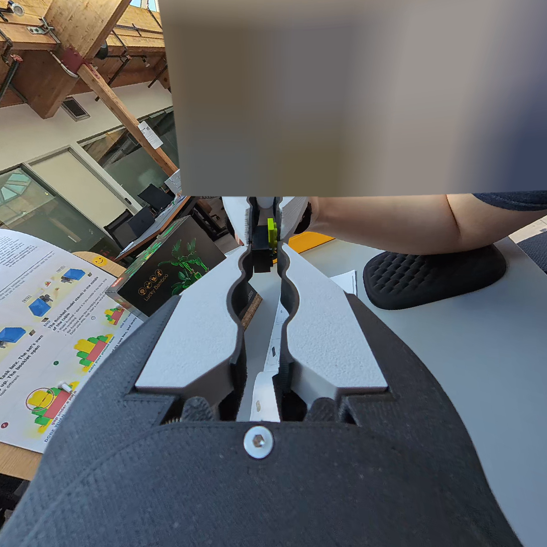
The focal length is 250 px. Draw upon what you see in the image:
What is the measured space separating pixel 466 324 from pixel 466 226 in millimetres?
127

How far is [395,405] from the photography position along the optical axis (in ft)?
0.202

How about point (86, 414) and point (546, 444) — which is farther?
point (546, 444)

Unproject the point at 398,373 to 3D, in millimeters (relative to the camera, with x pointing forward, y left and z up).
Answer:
(68, -33, -27)

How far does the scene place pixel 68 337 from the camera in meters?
0.404

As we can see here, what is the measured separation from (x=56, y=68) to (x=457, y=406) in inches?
229.30

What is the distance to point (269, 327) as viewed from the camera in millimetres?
526

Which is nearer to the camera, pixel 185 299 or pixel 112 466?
pixel 112 466

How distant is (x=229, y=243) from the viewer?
319.8 cm

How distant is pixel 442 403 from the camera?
6.2 centimetres

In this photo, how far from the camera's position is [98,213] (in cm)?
445.9

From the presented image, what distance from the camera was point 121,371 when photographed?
6.7 cm

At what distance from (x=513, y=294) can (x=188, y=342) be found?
406mm

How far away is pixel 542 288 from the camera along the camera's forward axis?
308mm

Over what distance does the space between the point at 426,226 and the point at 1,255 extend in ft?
2.207

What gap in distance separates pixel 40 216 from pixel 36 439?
4.799 meters

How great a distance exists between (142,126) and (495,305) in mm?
5213

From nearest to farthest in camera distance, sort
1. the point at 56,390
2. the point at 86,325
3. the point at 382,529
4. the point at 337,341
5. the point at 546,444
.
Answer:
the point at 382,529 < the point at 337,341 < the point at 546,444 < the point at 56,390 < the point at 86,325

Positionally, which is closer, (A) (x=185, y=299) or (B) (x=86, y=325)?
(A) (x=185, y=299)

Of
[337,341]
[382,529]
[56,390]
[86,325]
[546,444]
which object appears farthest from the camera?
[86,325]

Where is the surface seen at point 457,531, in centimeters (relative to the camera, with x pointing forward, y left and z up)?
(4.1, -2.9, -4.1)

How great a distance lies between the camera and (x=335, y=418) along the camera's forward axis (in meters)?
0.060

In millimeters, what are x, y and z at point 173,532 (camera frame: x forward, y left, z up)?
(40, 16, -41)
